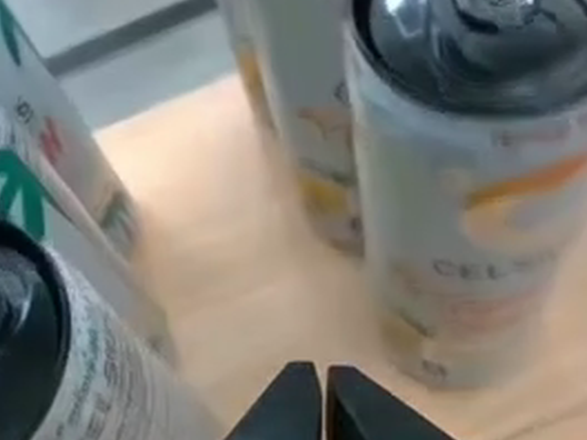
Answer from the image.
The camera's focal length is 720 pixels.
how far away is pixel <30, 407> from the camera in this shot Answer: 11.0 cm
I'm trying to figure out how much farther back pixel <181, 367> is than pixel <399, 16>. Any idea? Answer: 13.2 cm
Estimate the distance from the camera to pixel <423, 161>. Answer: 13.4 cm
Is it the case that pixel <230, 372> lies farther from the camera than pixel <152, 401>? (yes/no) Answer: yes
